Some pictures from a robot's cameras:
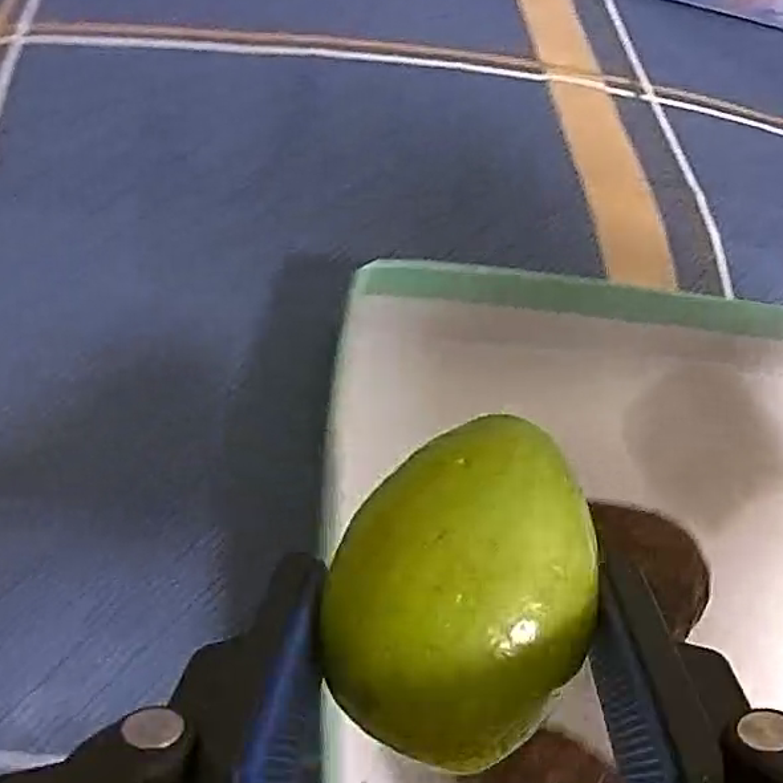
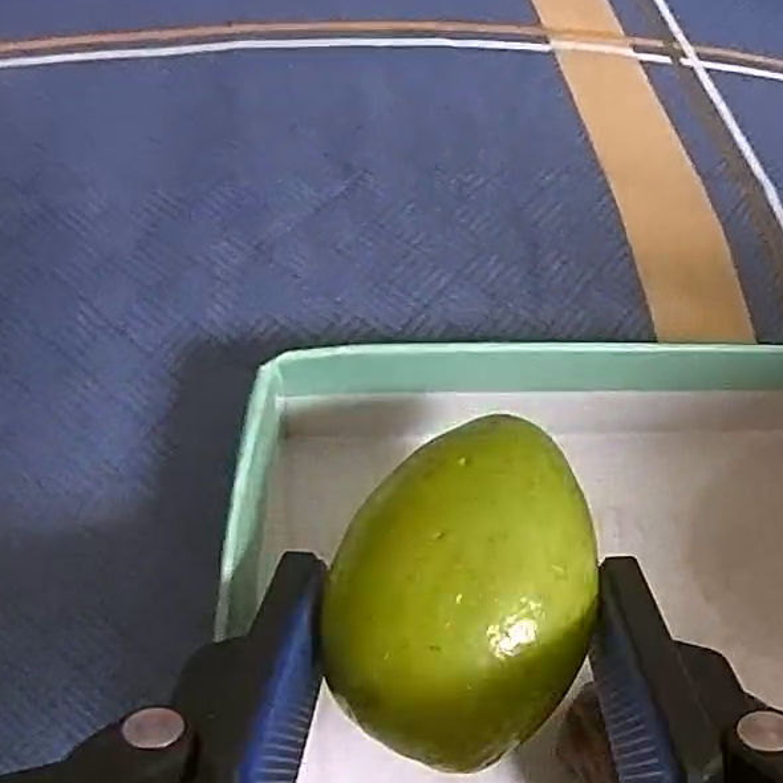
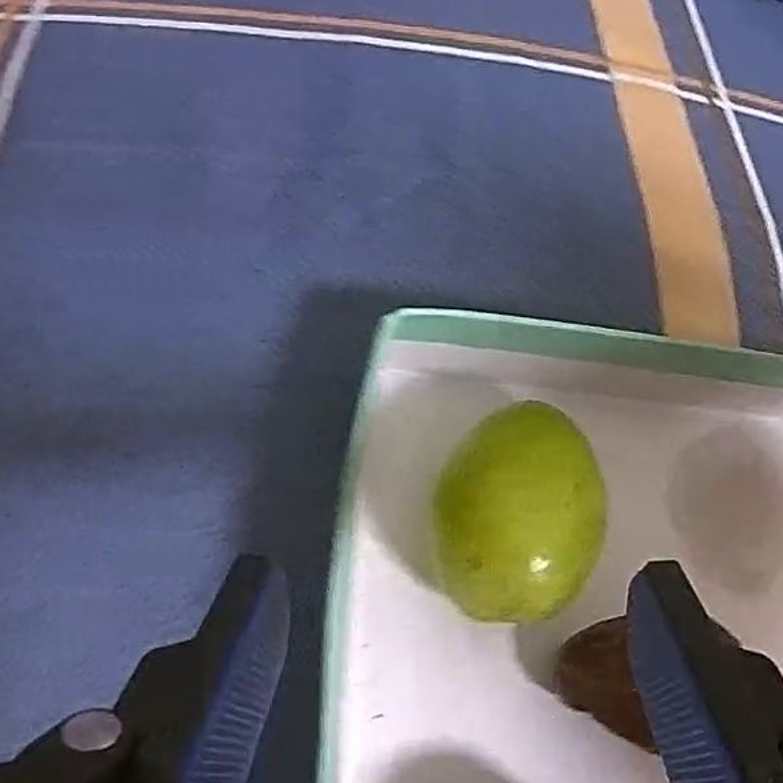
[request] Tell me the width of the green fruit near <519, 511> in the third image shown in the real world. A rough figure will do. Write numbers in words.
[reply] four centimetres
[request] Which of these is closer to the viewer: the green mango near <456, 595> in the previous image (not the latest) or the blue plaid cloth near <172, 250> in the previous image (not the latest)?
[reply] the green mango
